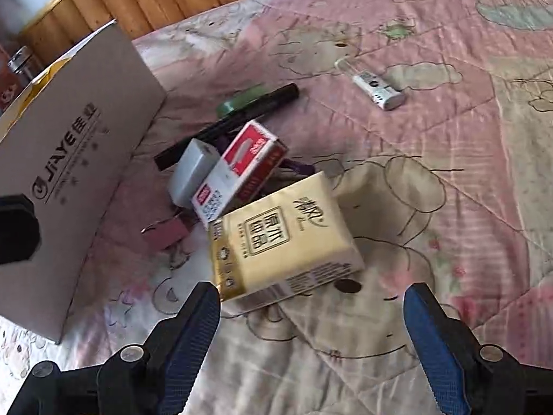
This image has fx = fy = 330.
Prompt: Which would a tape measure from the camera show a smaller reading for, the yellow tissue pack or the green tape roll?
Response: The yellow tissue pack

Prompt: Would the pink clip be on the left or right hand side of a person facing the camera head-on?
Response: Right

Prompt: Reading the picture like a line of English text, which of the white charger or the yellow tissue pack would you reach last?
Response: The yellow tissue pack

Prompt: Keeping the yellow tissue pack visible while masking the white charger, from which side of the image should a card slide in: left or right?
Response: Left

